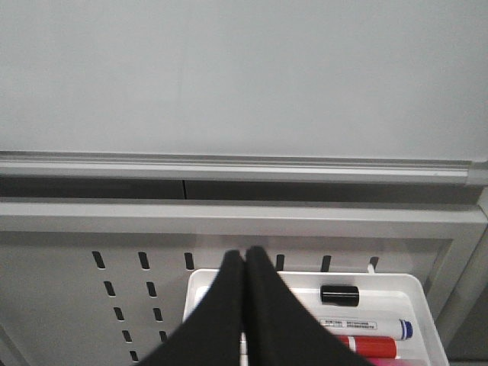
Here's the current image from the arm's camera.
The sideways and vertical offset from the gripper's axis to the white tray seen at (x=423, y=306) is 14.8 cm right and 14.1 cm down.
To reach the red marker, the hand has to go right.
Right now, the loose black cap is 23.2 cm from the gripper tips.
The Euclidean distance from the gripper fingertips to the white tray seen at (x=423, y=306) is 25.5 cm.
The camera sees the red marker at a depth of 29.0 cm.
